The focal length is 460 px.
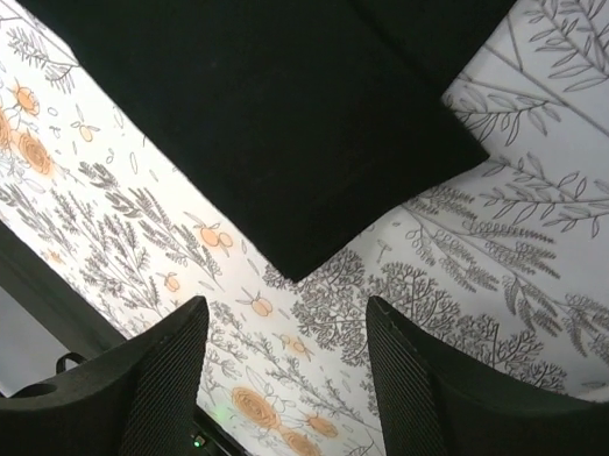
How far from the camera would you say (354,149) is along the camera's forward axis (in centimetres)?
16.3

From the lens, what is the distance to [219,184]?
0.200 meters

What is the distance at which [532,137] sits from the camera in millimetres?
137

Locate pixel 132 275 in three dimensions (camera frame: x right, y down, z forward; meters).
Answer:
(-0.115, 0.032, 0.301)

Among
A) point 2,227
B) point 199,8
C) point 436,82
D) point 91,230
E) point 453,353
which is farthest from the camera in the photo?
point 2,227

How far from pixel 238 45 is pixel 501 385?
0.451 ft

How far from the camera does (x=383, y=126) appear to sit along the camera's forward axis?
153mm

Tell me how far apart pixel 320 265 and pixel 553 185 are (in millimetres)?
91

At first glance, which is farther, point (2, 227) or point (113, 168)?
point (2, 227)

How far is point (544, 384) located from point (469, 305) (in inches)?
1.72

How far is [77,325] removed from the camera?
40.1 centimetres

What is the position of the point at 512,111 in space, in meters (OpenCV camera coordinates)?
(0.061, -0.034, 0.136)

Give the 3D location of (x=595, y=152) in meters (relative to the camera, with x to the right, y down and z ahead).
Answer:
(0.082, -0.021, 0.131)

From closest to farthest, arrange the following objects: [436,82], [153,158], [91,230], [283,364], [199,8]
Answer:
[436,82] → [199,8] → [153,158] → [283,364] → [91,230]

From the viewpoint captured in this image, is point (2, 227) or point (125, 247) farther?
point (2, 227)

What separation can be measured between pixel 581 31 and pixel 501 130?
0.032 m

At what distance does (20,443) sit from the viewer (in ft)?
0.155

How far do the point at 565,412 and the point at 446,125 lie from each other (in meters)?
0.115

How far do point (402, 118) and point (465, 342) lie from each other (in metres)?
0.099

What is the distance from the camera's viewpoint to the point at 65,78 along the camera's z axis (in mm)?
231

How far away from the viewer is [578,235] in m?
0.145

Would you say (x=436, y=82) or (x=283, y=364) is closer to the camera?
(x=436, y=82)

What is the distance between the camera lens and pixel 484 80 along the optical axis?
0.136m
